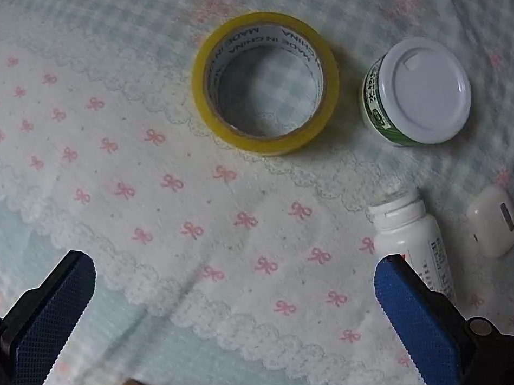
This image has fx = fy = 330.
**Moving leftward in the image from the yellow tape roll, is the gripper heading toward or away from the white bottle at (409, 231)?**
away from

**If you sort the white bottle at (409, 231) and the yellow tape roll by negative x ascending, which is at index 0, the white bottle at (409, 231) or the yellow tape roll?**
the white bottle

